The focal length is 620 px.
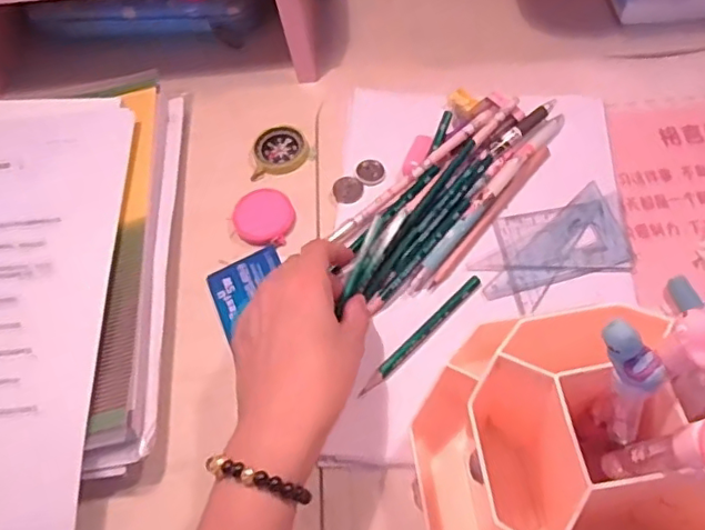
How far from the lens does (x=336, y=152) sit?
1.657 feet

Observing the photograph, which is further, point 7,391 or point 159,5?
point 159,5

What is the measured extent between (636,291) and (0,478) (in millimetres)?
404

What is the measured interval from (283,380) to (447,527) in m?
0.126

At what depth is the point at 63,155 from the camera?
1.520 ft

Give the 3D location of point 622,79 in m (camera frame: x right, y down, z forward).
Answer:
(0.232, -0.159, 0.504)

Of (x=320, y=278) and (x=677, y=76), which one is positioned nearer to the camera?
(x=320, y=278)

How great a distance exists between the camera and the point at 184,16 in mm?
566

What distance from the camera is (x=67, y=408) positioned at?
0.378 metres

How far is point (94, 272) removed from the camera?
416 millimetres

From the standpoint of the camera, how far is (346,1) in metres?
0.596

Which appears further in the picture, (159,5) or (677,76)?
(159,5)

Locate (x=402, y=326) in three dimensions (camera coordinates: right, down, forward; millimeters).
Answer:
(35, 40, 427)

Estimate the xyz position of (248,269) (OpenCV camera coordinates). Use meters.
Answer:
(-0.075, 0.002, 0.459)

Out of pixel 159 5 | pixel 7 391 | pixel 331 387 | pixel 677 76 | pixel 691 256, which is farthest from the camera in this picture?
pixel 159 5

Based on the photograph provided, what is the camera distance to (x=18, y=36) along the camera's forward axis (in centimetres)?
57.5

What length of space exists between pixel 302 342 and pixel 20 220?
0.233m

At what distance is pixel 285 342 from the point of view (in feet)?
1.128

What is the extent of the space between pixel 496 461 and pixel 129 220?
0.946ft

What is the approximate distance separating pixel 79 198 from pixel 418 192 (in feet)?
0.784

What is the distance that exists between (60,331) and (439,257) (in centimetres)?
24.5

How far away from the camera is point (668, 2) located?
0.524 m

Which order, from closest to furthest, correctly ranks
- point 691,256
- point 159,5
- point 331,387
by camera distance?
point 331,387 < point 691,256 < point 159,5
